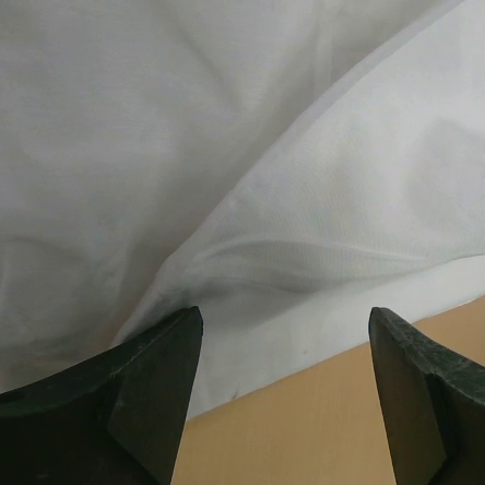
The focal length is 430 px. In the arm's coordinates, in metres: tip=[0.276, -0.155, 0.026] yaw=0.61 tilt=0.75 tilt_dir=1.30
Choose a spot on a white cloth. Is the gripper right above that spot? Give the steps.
White cloth: pixel (283, 166)
Going straight down, the gripper lands at: (259, 296)
Gap right in the picture ~ 0.009 m
Gap up in the picture ~ 0.048 m
Picture right, in the arm's axes = (cos(yaw), sin(yaw)) = (cos(0.61), sin(0.61)) = (0.820, 0.573)
Picture up, in the arm's axes = (-sin(yaw), cos(yaw)) = (-0.573, 0.820)
Move = gap right * picture right + gap up * picture up = 0.009 * (0.820, 0.573) + 0.048 * (-0.573, 0.820) = (-0.020, 0.045) m
Target = tip + move = (0.276, -0.155) + (-0.020, 0.045) = (0.256, -0.110) m
Length of the move = sqrt((-0.020)**2 + 0.045**2) = 0.049 m
Lined up (within 0.02 m)? 0.049 >= 0.02, so no
